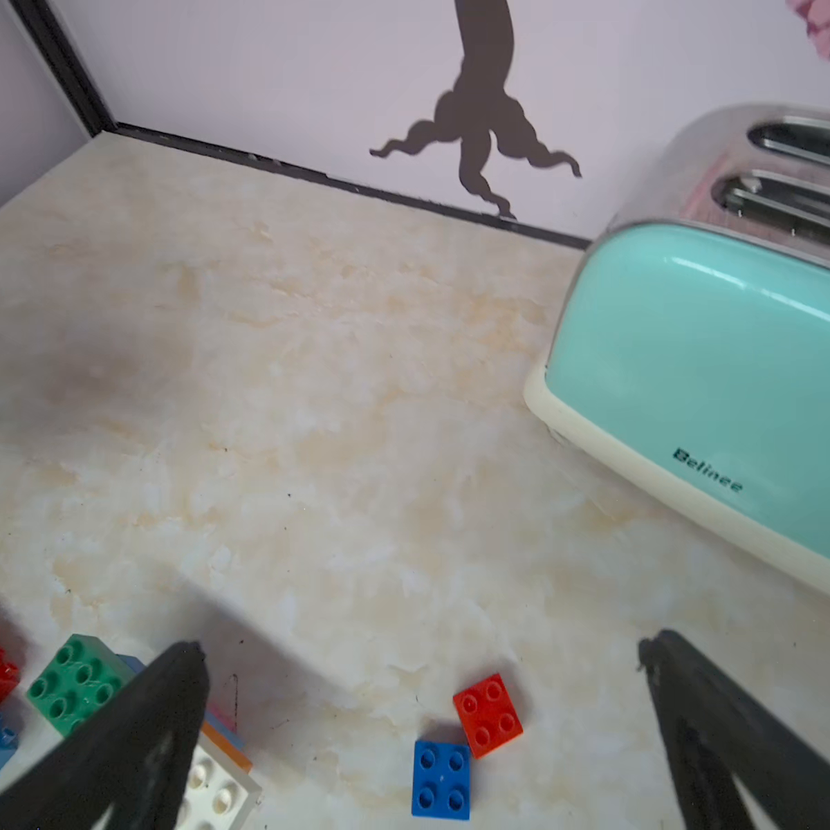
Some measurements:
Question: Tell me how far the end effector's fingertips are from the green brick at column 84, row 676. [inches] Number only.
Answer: 10.1

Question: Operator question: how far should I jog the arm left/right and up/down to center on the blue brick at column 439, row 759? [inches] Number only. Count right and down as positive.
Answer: 0.2, 8.2

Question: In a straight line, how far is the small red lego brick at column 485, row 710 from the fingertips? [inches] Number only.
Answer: 9.1

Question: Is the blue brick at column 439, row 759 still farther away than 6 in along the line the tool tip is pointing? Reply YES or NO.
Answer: NO

